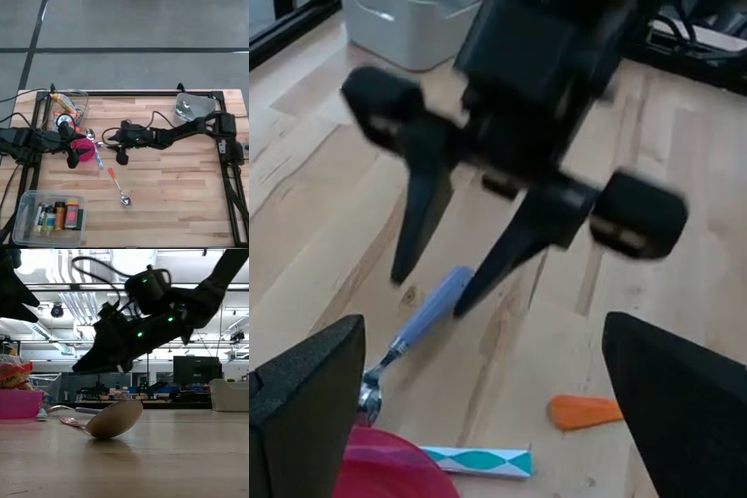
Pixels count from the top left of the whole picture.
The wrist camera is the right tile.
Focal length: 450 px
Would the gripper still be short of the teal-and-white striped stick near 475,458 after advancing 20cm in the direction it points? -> no
